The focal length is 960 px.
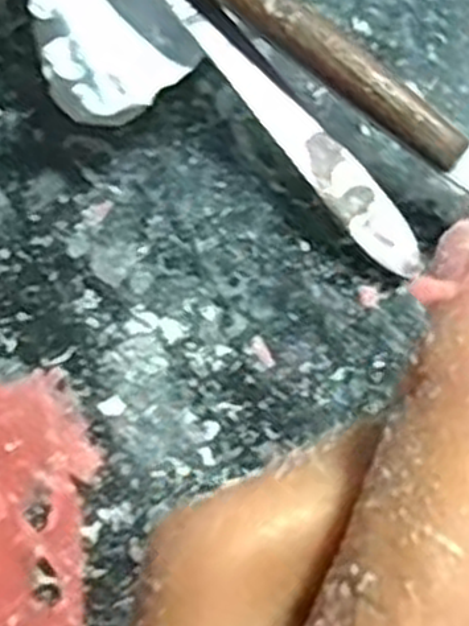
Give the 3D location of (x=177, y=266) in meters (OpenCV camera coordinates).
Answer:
(-0.012, -0.010, 0.201)

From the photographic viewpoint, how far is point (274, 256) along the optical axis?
201 millimetres

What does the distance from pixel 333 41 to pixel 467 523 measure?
0.137m

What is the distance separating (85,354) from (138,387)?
1.3 centimetres

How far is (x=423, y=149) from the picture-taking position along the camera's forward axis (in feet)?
0.627

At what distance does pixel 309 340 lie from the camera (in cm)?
19.5

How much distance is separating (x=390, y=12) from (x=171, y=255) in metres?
0.076

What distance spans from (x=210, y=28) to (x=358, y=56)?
0.032 meters

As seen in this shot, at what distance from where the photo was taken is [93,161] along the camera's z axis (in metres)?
0.209

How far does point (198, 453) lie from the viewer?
0.190m

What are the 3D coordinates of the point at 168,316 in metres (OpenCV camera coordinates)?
(-0.013, 0.000, 0.198)

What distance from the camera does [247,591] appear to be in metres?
0.084

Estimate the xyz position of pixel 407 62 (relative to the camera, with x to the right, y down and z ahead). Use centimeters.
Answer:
(3.9, -5.6, 21.2)

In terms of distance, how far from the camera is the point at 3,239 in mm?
206

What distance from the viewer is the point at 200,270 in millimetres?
201

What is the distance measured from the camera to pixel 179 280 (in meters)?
0.201
